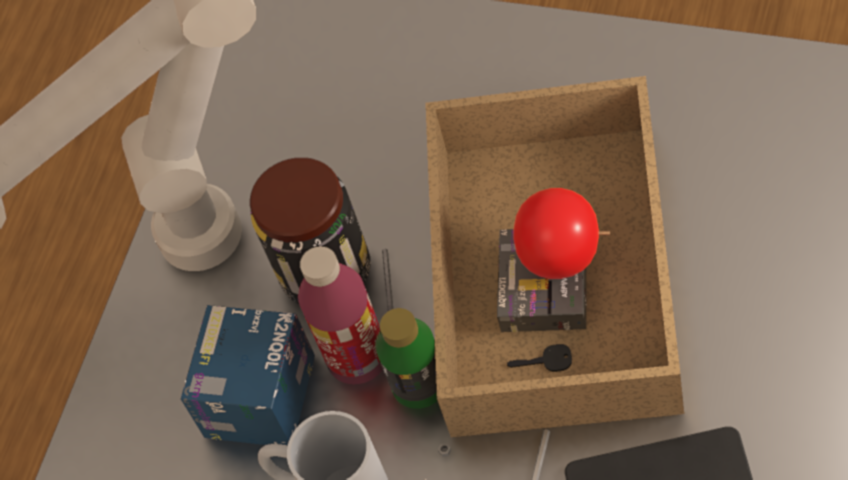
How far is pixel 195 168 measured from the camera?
1.631 m

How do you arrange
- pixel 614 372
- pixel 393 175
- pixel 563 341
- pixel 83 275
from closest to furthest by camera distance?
pixel 614 372
pixel 563 341
pixel 393 175
pixel 83 275

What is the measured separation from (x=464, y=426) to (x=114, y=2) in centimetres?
147.8

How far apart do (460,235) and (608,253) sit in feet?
0.449

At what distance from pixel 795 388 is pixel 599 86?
32.2 cm

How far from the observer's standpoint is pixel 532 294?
1.639 m

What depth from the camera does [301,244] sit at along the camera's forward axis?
1609mm

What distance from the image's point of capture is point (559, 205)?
1590 millimetres

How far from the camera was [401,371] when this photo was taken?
157.7 centimetres

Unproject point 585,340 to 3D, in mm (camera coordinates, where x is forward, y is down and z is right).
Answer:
(1641, 88, 141)

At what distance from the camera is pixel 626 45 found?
5.906ft

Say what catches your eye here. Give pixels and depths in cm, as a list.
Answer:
- bottle (408, 358): 156.8 cm
- key (548, 358): 163.4 cm

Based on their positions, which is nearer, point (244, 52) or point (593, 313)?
point (593, 313)

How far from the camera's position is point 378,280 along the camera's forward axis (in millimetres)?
1710

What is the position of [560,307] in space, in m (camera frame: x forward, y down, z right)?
(1.628, 0.058, 0.118)

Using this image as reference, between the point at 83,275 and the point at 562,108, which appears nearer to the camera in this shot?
the point at 562,108

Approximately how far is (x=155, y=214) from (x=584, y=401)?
45.0cm

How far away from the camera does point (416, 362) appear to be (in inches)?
61.86
